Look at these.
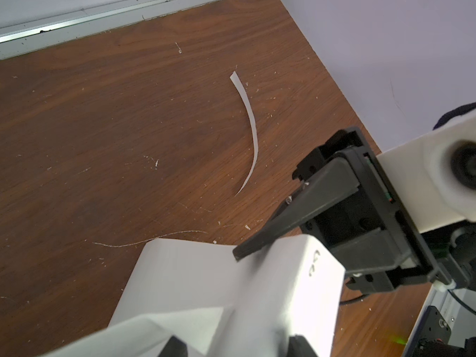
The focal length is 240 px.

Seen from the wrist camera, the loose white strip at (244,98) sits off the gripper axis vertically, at 2.1 inches up.
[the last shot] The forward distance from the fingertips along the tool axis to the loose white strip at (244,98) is 16.0 inches.
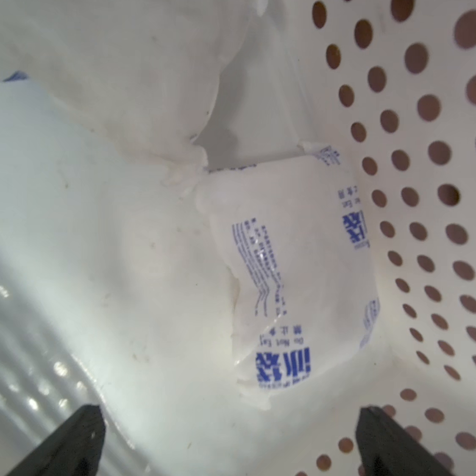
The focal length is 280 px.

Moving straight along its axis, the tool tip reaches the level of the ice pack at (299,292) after 1.3 inches.
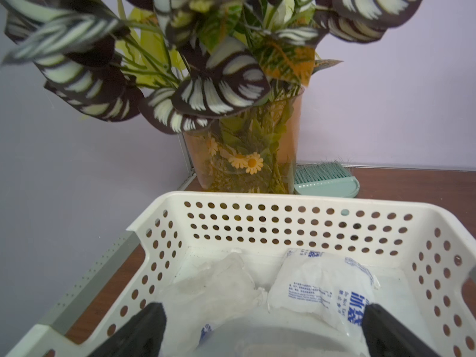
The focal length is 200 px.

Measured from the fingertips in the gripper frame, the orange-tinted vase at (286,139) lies 1.2 inches to the right, 1.2 inches up and 7.7 inches forward.
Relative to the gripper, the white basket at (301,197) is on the right.
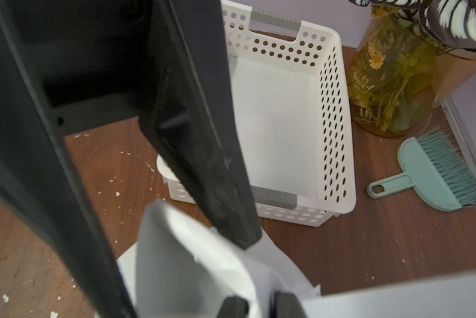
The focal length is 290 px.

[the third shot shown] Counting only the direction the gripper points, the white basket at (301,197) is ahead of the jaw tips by 5.2 inches.
